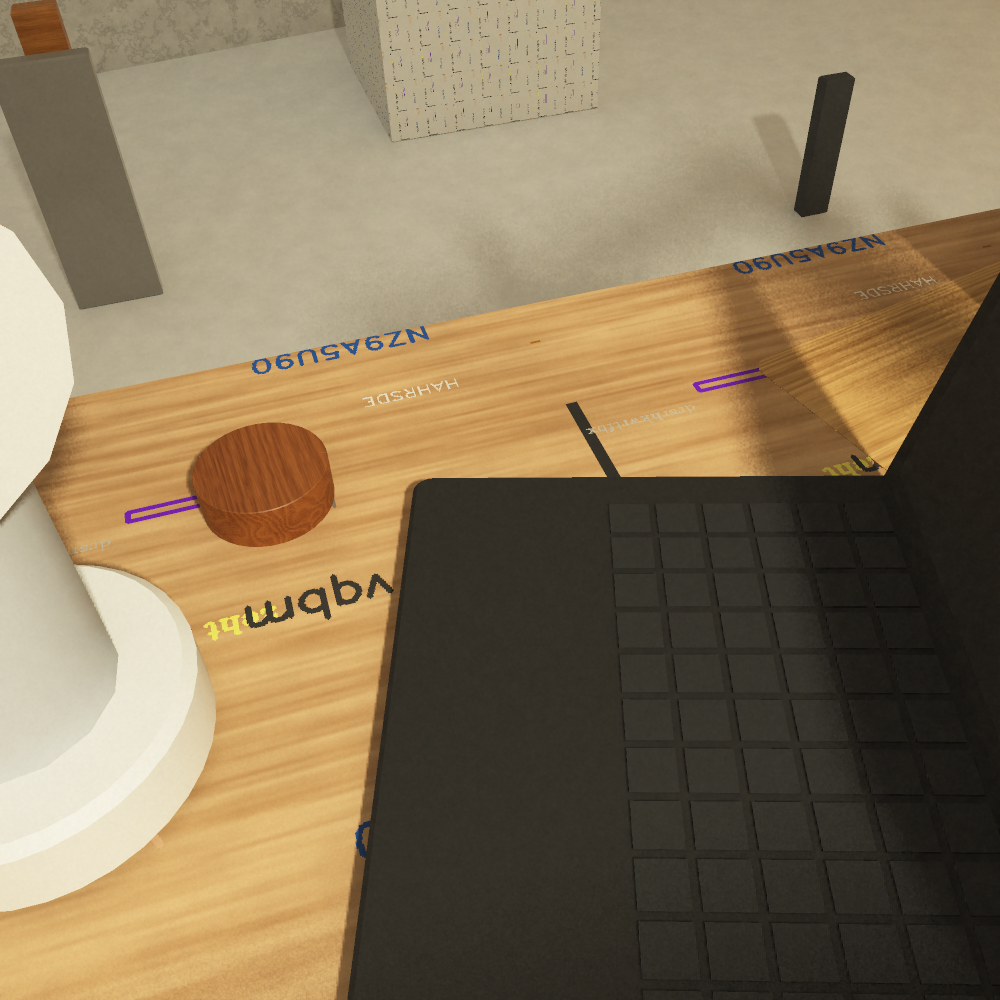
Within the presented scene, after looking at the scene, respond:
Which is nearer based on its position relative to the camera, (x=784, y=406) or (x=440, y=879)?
(x=440, y=879)

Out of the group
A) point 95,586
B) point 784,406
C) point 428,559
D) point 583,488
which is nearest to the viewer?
point 95,586

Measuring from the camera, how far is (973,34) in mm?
2838

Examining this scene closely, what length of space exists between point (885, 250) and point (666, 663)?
1.086ft

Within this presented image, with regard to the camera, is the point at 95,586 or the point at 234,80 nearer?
the point at 95,586

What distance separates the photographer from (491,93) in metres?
2.46

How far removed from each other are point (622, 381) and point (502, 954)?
283 mm

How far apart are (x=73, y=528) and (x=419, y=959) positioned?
0.25 metres

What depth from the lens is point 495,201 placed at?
7.357 ft

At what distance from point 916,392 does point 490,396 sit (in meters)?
0.20

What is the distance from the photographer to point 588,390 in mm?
486

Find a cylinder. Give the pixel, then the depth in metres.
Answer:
(264, 484), 0.416 metres

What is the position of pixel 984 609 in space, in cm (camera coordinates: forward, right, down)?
(33.6, 16.2, 3.7)

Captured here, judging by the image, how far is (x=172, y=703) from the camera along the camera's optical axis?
12.69 inches

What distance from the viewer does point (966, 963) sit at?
27.8 centimetres

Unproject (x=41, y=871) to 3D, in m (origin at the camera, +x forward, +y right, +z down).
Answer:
(0.298, -0.136, 0.110)

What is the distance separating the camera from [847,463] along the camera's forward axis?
443mm

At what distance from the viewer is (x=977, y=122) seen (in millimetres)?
2441
